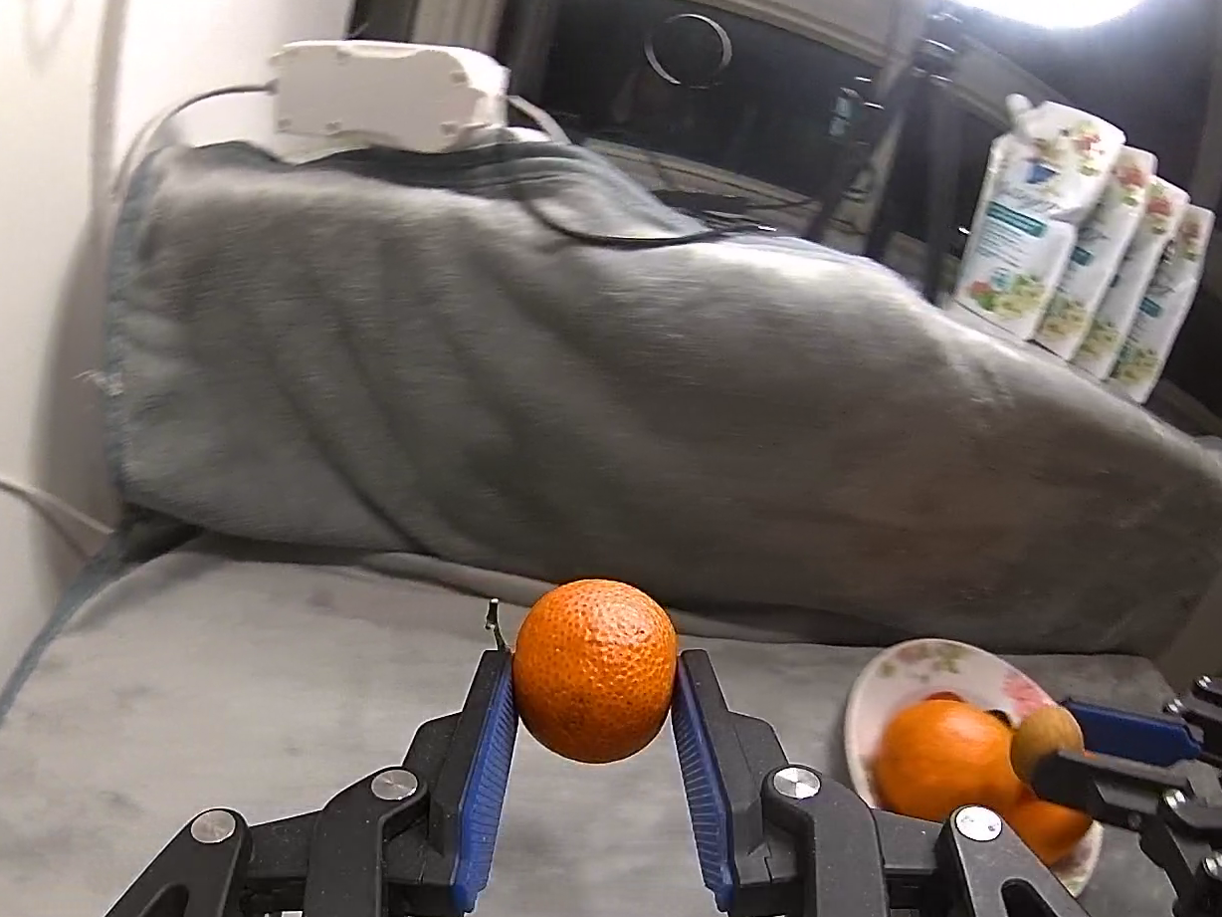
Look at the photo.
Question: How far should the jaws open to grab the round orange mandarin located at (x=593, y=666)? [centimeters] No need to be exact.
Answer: 3 cm

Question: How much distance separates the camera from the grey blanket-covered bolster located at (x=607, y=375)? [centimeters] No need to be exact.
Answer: 25 cm

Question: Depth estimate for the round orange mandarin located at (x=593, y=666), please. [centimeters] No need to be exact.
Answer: 10 cm

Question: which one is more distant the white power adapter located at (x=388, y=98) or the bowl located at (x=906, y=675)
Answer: the bowl

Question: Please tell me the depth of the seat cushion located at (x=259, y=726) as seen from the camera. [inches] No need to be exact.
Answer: 9 in

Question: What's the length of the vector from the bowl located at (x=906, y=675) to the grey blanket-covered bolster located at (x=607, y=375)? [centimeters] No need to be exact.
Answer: 23 cm

